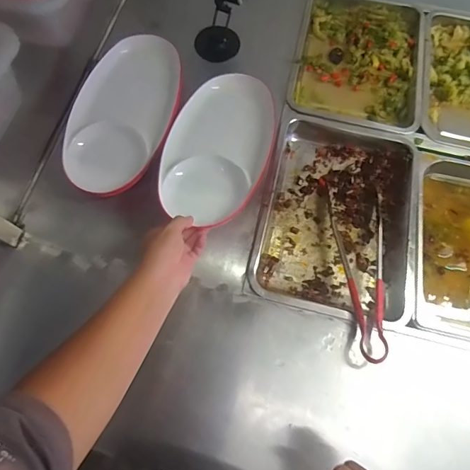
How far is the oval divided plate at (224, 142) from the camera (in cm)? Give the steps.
Endpoints: (252, 76), (194, 226)
True span ~ 27.5 cm
Apparent span = sqrt((252 - 194)**2 + (226 - 76)**2) = 161 px
Focal length ~ 400 px
Depth = focal length * true span / apparent span = 400 * 27.5 / 161 = 68.3 cm
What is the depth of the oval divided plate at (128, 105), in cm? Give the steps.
Endpoints: (162, 37), (85, 191)
True span ~ 31.2 cm
Apparent span = sqrt((162 - 85)**2 + (191 - 37)**2) = 172 px
Depth = focal length * true span / apparent span = 400 * 31.2 / 172 = 72.6 cm
